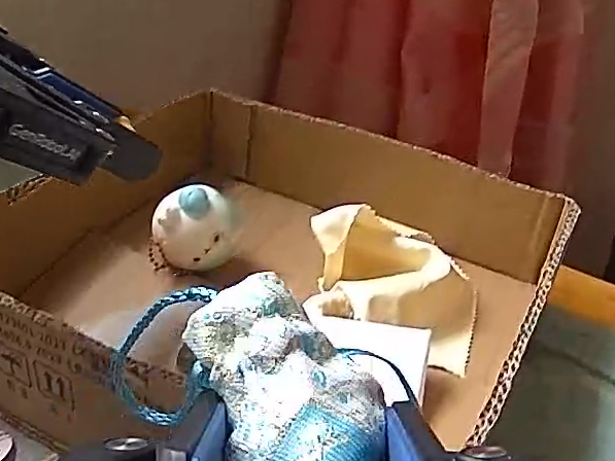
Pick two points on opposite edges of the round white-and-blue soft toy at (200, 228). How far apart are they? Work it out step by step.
Physical size ≈ 4.8 cm
Opposite edges: (151, 228), (240, 228)
Size in the image = 240 - 151 = 89 px
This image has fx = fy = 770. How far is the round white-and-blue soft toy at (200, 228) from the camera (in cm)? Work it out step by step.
Distance = focal length · physical size / size in the image = 770 · 4.8 / 89 = 41.5 cm
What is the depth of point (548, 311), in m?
0.45
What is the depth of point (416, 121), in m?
0.91
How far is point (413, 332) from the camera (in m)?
0.36
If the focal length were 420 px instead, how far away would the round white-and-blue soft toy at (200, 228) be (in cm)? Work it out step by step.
Distance = focal length · physical size / size in the image = 420 · 4.8 / 89 = 22.7 cm
